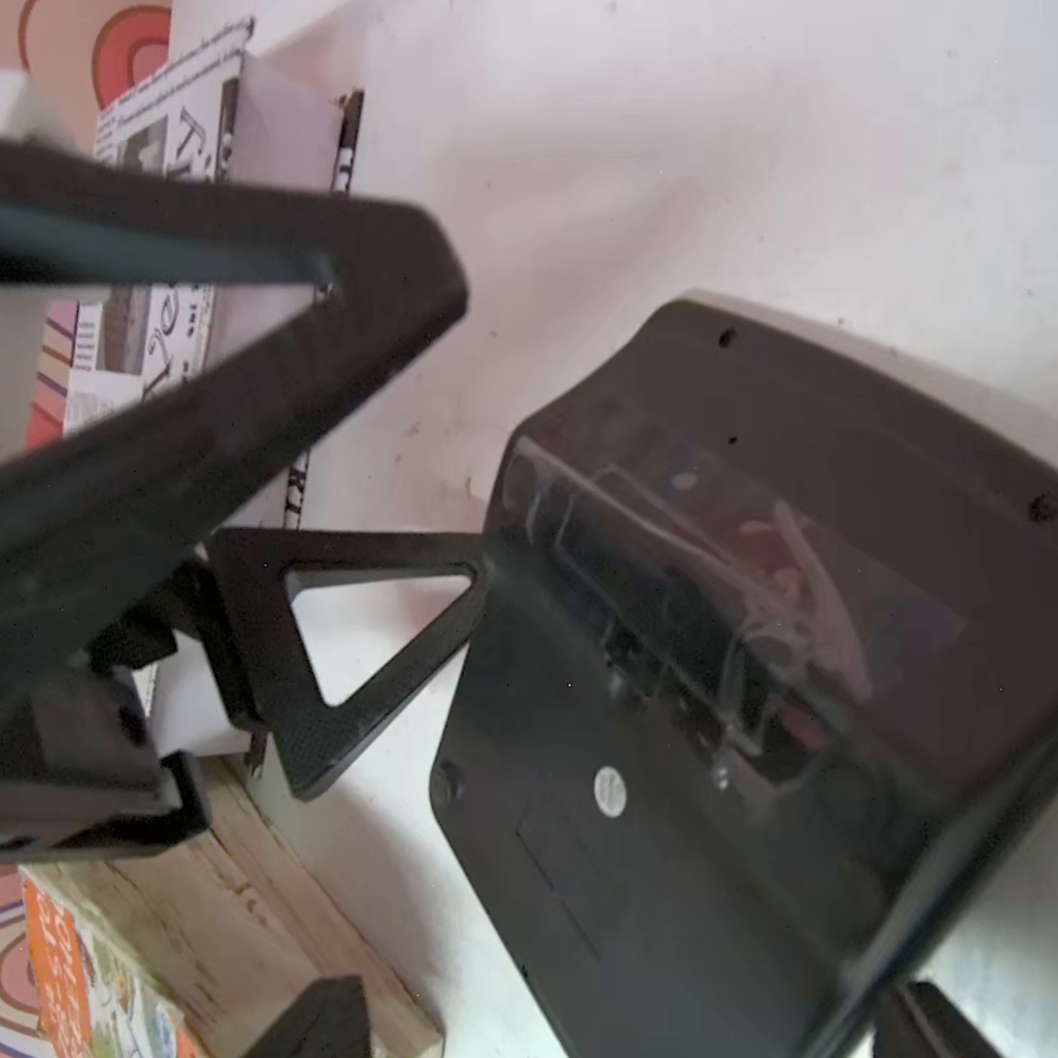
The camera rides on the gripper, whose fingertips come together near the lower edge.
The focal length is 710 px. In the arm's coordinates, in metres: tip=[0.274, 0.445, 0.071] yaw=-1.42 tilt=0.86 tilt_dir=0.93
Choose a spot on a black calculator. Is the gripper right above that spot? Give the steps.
Black calculator: pixel (804, 756)
Spot straight below the gripper: (743, 967)
Error right in the picture: about 0.013 m
Error up in the picture: about 0.032 m
Picture right, in the arm's axes = (cos(yaw), sin(yaw)) = (cos(-1.42), sin(-1.42)) = (0.150, -0.989)
Picture up, in the arm's axes = (-sin(yaw), cos(yaw)) = (0.989, 0.150)
Move = error right * picture right + error up * picture up = 0.013 * (0.150, -0.989) + 0.032 * (0.989, 0.150) = (0.034, -0.008) m
Goal = tip + move = (0.274, 0.445) + (0.034, -0.008) = (0.308, 0.437) m
Distance to move = sqrt(0.034^2 + (-0.008)^2) = 0.035 m
Lined up (within 0.02 m)? 0.035 >= 0.02, so no
